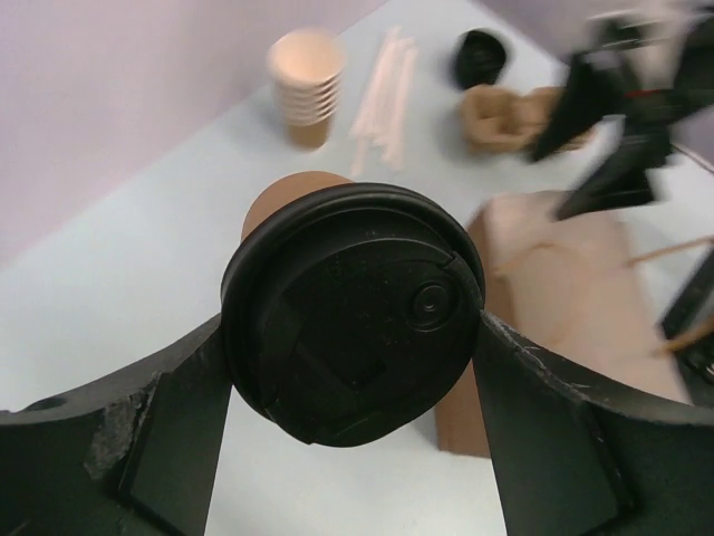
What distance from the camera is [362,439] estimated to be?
0.487ft

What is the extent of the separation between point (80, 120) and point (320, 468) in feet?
1.65

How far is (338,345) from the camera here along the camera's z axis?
131 mm

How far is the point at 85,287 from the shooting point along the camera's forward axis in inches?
22.81

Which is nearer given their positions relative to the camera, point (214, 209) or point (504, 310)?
point (504, 310)

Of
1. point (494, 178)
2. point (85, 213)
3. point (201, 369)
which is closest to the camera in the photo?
point (201, 369)

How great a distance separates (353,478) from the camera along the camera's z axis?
52.4 cm

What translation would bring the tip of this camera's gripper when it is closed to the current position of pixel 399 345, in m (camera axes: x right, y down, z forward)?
(0.014, 0.006, -0.011)

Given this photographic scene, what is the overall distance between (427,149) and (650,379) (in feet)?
1.60

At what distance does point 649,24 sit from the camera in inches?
10.89

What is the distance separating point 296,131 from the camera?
61.9cm

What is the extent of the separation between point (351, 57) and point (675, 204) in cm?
59.8

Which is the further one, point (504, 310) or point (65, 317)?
point (65, 317)

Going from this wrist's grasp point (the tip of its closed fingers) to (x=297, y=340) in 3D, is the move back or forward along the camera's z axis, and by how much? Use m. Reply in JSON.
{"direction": "back", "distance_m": 0.024}

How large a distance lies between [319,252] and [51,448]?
7.5cm

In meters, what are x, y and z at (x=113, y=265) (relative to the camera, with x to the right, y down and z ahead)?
(-0.339, -0.009, 0.593)

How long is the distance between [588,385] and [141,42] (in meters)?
0.59

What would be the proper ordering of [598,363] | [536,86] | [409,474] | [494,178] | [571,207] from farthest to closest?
[536,86]
[494,178]
[409,474]
[571,207]
[598,363]

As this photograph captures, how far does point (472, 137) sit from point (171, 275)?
47.7 cm

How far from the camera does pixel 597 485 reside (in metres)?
0.07

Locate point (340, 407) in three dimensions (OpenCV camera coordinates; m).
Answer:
(-0.006, 0.043, 0.140)

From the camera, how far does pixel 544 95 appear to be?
0.69 m

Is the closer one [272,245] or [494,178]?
[272,245]

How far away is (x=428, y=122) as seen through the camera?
0.73m

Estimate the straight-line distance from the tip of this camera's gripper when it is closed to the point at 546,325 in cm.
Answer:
23.1

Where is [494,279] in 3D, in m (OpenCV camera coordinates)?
(0.109, 0.007, 0.353)

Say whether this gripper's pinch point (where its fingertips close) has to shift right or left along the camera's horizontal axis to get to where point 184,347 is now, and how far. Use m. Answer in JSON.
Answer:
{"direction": "left", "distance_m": 0.043}
